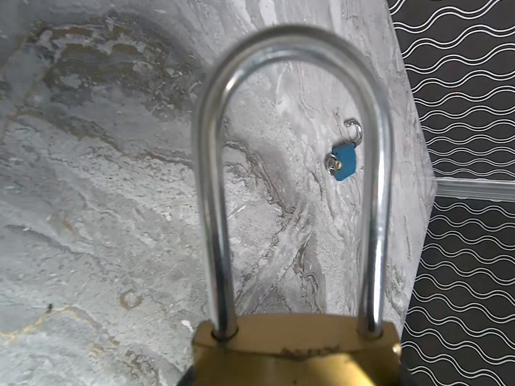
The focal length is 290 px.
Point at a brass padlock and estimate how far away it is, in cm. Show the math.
Pixel: (295, 376)
Endpoints: (206, 253), (385, 253)
Apparent span = 385 − 206 = 179 px
Physical span ≈ 4.5 cm
Distance = focal length × physical span / apparent span = 290 × 4.5 / 179 = 7.3 cm
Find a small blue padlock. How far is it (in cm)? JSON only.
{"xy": [342, 162], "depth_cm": 35.8}
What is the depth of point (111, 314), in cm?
17.9
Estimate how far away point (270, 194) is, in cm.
27.9
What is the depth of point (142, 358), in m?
0.20
